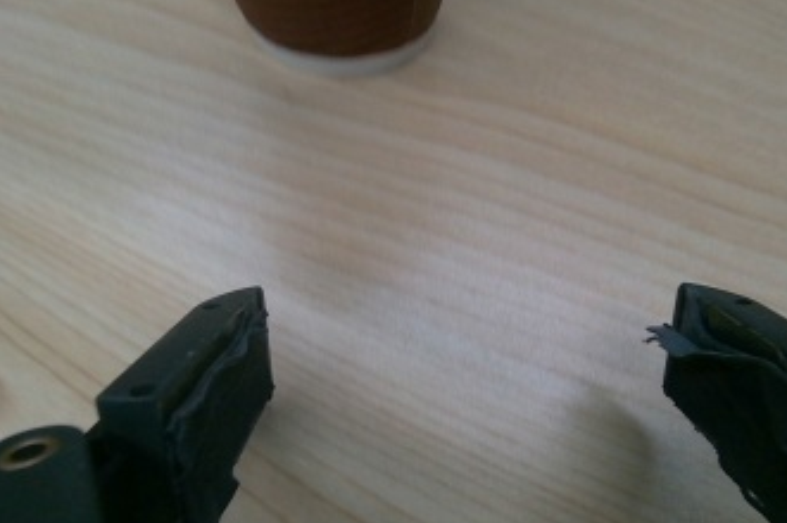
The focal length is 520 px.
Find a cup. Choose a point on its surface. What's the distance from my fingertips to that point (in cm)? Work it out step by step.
Where the fingertips would meet: at (463, 305), depth ≈ 11.2 cm
Cup: at (350, 32), depth ≈ 14.1 cm
Ahead = object depth − fingertip depth = 14.1 − 11.2 = 2.9 cm
Right of the fingertips ≈ -2.8 cm
Down from the fingertips ≈ -7.3 cm
Distance = √(ahead² + right² + down²) = √(2.9² + (-2.8)² + (-7.3)²) = 8.3 cm
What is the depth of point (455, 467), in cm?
10.0
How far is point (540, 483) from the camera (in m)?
0.099
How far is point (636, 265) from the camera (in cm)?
12.7
